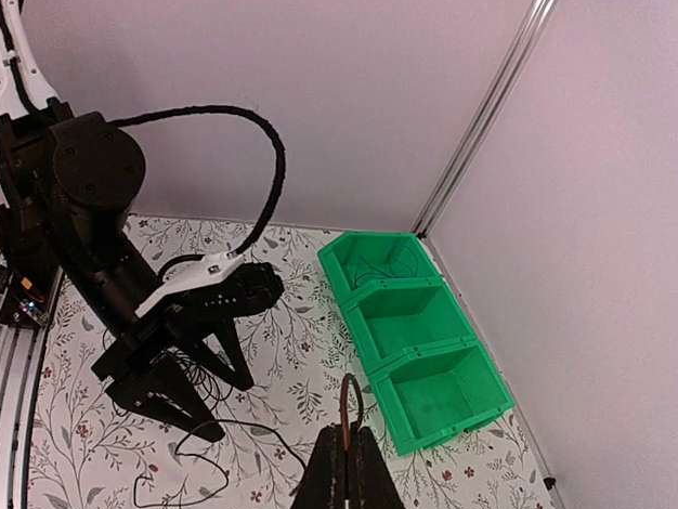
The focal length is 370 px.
Check: the spot at pixel (179, 31) nearer than 34 inches to camera?

Yes

please estimate depth for the spot at pixel (529, 415)
Measure in inches. No need to be exact.

22

Quick one: depth of the spot at pixel (288, 429) in inches? No need to be exact.

17

